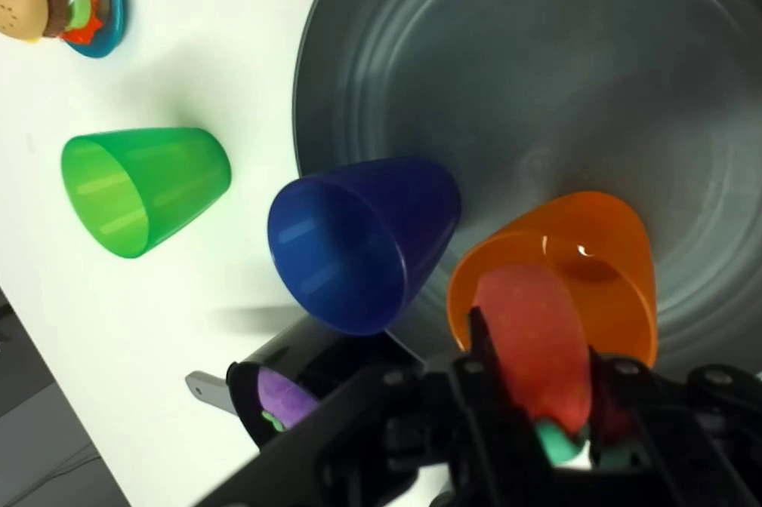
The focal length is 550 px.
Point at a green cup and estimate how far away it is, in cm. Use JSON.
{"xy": [147, 174], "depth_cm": 32.1}
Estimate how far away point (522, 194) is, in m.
0.276
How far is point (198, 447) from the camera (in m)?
0.625
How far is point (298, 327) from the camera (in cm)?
35.7
